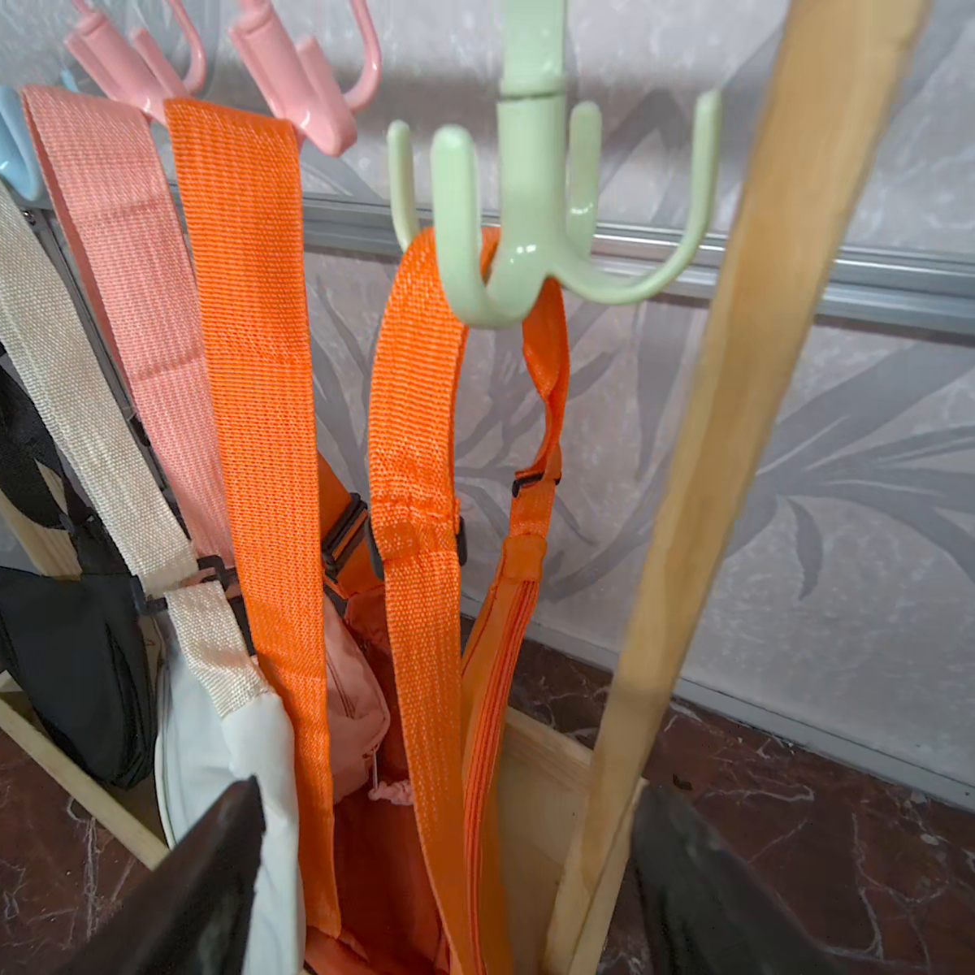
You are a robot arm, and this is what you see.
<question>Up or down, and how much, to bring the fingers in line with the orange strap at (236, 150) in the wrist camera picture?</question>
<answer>0.100 meters up.</answer>
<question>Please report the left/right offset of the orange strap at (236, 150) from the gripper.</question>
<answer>0.067 meters to the left.</answer>
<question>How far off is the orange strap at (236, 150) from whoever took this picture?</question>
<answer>About 0.172 meters.</answer>
